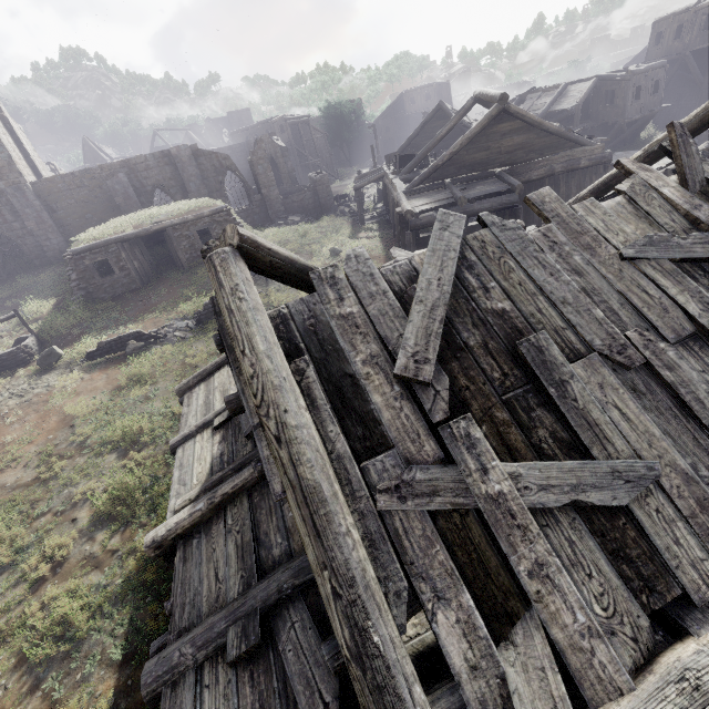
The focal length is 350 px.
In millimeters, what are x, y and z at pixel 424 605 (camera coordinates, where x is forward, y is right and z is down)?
(2830, 562, 2003)

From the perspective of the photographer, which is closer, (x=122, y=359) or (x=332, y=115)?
(x=122, y=359)

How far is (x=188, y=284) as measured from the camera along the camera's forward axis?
19.6 metres

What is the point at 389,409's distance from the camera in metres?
3.53

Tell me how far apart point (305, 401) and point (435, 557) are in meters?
1.80

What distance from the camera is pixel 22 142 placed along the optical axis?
24.6 meters

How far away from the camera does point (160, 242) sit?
1009 inches

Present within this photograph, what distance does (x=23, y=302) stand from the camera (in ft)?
61.8

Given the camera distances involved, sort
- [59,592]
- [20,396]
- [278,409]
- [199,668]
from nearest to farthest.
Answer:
[278,409] < [199,668] < [59,592] < [20,396]

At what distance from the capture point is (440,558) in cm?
296

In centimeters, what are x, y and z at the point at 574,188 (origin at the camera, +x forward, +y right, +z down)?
(1627, 1009, -760)

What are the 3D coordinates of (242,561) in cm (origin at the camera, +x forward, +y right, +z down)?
(447, -142, 260)

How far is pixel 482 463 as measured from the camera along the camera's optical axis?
321 centimetres

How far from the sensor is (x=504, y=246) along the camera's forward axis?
14.6 feet

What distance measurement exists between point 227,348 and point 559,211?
4.56 metres

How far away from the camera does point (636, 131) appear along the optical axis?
3022cm

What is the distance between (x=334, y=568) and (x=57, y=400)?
614 inches

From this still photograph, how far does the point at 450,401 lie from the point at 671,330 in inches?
102

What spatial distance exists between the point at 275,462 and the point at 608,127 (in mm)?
39643

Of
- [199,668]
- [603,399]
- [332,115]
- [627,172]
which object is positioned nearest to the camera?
[603,399]

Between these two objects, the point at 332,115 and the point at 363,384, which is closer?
the point at 363,384

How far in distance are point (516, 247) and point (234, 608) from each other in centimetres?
537

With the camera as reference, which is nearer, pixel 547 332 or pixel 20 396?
pixel 547 332
